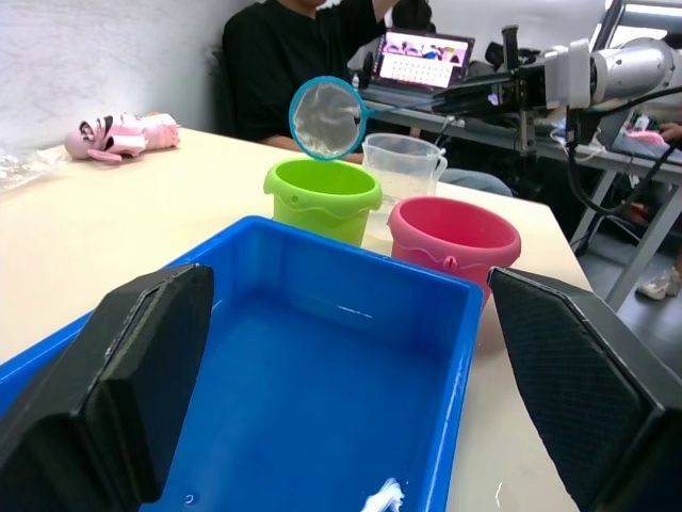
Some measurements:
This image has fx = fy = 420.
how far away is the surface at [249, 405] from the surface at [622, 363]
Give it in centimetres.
About 23.6 centimetres apart.
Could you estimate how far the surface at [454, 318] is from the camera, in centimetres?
Close to 30.0 centimetres.
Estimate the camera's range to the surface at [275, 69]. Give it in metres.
Looks like 0.973 metres.
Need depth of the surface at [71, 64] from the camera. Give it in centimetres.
It's about 67.5 centimetres away.
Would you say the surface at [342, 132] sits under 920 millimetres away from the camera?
yes
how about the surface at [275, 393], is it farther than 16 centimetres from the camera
yes
